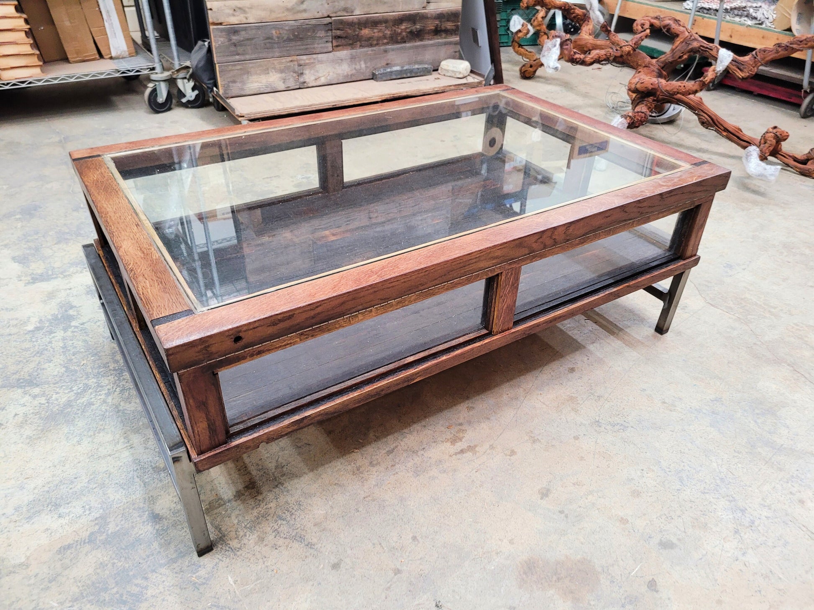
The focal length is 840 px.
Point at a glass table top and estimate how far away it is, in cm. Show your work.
Position in the image: (361, 189)
Edge pixels: (146, 221), (683, 164)
Apparent span = sqrt((683 - 146)^2 + (221 - 164)^2) = 540 px
Physical span: about 110.4 cm
Depth = focal length * physical span / apparent span = 840 * 110.4 / 540 = 171.7 cm
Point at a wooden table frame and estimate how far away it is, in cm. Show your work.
Position in the image: (378, 281)
Edge pixels: (129, 315), (725, 183)
Apparent span = sqrt((725 - 129)^2 + (315 - 183)^2) = 610 px
Physical span: about 104.6 cm
Depth = focal length * physical span / apparent span = 840 * 104.6 / 610 = 144.0 cm
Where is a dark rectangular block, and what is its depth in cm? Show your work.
Position in the image: (401, 72)
Edge pixels: (373, 75), (431, 68)
Apparent span = sqrt((431 - 373)^2 + (75 - 68)^2) = 58 px
Physical span: about 22.7 cm
Depth = focal length * physical span / apparent span = 840 * 22.7 / 58 = 328.8 cm
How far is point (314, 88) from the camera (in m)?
3.104
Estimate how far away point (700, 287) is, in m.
2.156
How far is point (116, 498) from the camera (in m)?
1.513
